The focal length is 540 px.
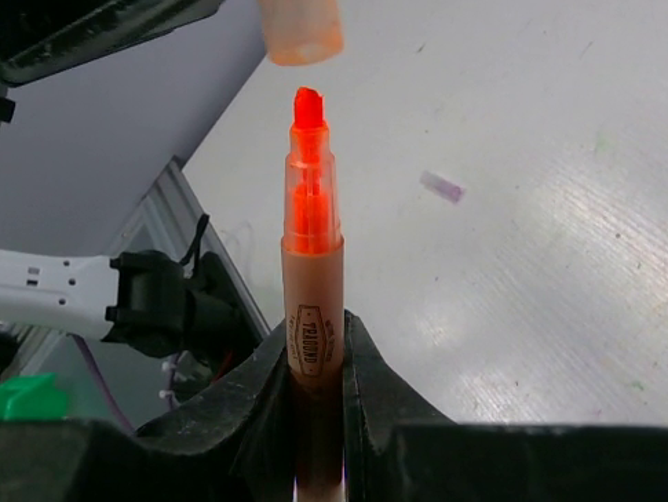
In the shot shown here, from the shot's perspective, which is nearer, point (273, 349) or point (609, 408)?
point (273, 349)

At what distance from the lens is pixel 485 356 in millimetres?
411

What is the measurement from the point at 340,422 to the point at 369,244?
0.405m

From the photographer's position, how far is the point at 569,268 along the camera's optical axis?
391mm

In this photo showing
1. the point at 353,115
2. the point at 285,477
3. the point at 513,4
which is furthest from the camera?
the point at 353,115

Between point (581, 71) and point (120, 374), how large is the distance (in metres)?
0.634

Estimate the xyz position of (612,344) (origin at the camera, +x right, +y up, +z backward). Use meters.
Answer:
(0.187, -0.063, -0.358)

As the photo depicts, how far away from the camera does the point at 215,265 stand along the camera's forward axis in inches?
24.93

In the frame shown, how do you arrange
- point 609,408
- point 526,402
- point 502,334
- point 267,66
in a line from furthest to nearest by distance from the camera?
point 267,66 → point 502,334 → point 526,402 → point 609,408

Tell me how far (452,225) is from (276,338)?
1.180 ft

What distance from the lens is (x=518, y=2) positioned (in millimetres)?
486

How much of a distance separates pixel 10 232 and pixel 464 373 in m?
0.629

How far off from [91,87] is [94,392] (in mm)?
398

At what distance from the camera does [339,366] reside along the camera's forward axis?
0.106 m

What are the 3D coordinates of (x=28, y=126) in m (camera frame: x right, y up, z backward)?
(-0.367, 0.149, -0.650)

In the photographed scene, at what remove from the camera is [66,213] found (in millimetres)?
747

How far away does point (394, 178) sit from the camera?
0.518 m

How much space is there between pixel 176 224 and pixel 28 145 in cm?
20.0

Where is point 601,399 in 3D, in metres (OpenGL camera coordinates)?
(0.177, -0.098, -0.353)

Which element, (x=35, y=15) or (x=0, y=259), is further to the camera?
(x=0, y=259)

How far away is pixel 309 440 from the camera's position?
11.1cm

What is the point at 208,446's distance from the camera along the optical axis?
6.4cm

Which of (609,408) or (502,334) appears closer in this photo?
(609,408)
